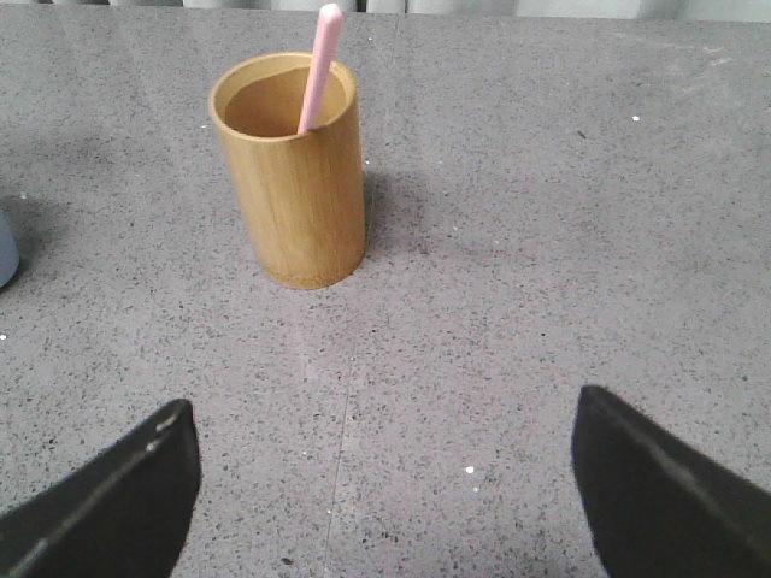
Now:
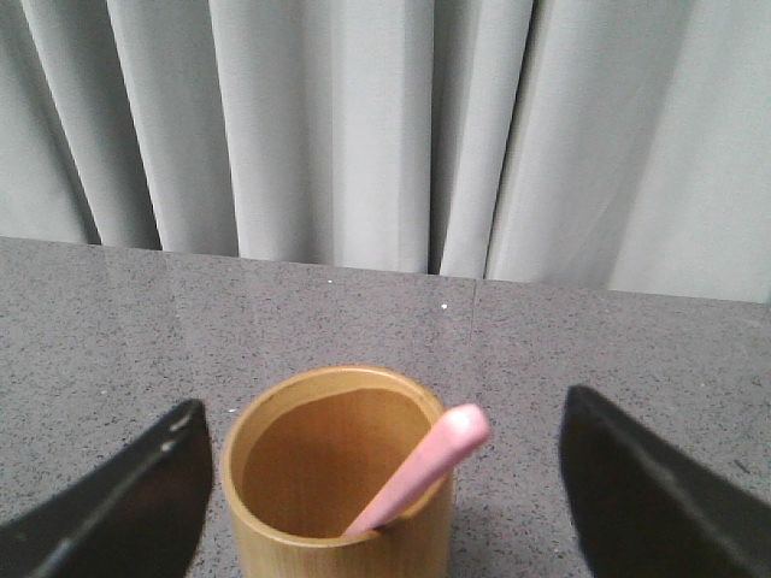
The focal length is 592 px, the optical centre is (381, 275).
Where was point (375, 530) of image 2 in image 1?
[307, 131]
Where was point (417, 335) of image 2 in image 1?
[348, 63]
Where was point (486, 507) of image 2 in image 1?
[398, 173]
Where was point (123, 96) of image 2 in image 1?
out of view
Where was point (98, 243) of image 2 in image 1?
[49, 2]
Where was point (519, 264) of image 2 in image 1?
[435, 1]
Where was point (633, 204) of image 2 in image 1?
out of view
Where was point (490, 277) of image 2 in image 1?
[411, 11]
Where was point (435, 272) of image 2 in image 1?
[362, 10]
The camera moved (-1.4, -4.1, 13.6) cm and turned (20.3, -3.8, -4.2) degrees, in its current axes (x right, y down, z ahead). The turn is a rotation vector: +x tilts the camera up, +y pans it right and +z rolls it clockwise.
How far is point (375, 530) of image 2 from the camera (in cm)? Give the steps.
In image 1: (307, 131)
Lens distortion: small
Without the rotation = (307, 131) rotated by (-20.3, 3.8, 4.2) degrees = (351, 340)
Shift in y = 340 - 530 = -190 px
Pixels from centre = 340 - 275 = 65 px
Depth = (focal length · move down - pixels from centre · move ahead) / shift = (592 · (-4.1) - 65 · 13.6) / (-190) = (-2427.2 - 884) / (-190) = -3311.2 / (-190) = 17.4 cm
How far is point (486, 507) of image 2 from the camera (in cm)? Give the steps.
In image 1: (398, 173)
Lens distortion: small
Without the rotation = (398, 173) rotated by (-20.3, 3.8, 4.2) degrees = (438, 388)
Shift in y = 388 - 507 = -119 px
Pixels from centre = 388 - 275 = 113 px
Depth = (focal length · move down - pixels from centre · move ahead) / shift = (592 · (-4.1) - 113 · 13.6) / (-119) = (-2427.2 - 1536.8) / (-119) = -3964 / (-119) = 33.3 cm
